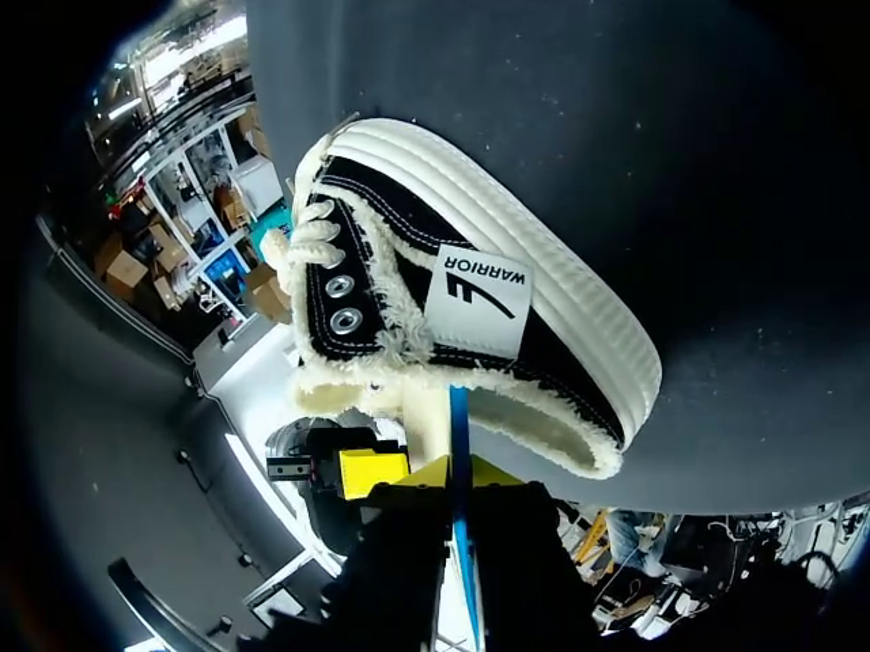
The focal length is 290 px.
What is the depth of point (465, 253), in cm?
9.6
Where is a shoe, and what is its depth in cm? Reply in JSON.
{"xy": [394, 207], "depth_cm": 10.7}
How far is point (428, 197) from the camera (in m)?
0.10
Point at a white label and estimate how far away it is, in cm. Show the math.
Location: (479, 299)
Opposite edges: (428, 291), (526, 312)
Apparent span = sqrt((526 - 428)^2 + (312 - 291)^2) = 100 px
Real span ≈ 3.3 cm
Depth = focal length * real span / apparent span = 290 * 3.3 / 100 = 9.6 cm
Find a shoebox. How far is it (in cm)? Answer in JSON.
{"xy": [264, 295], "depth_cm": 161.4}
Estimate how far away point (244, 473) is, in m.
2.22
